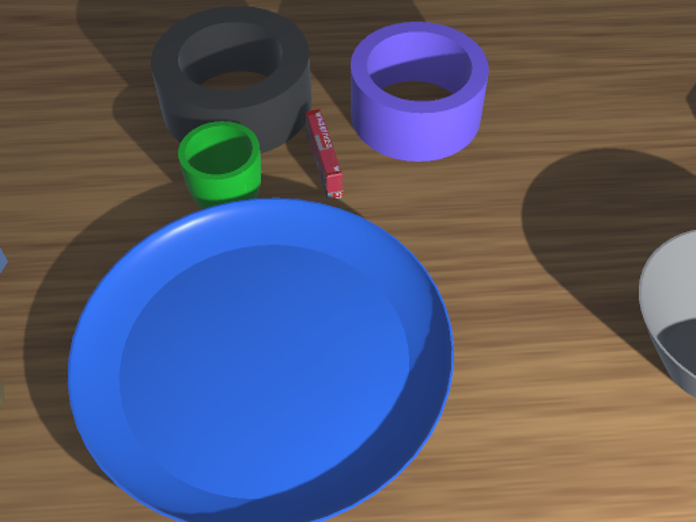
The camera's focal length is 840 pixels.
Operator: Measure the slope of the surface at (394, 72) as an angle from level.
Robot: 90 deg
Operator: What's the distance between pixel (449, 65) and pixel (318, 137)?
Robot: 0.126 m
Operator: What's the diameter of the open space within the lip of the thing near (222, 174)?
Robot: 0.046 m
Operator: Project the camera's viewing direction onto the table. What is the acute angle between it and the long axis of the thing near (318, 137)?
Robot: 14 deg
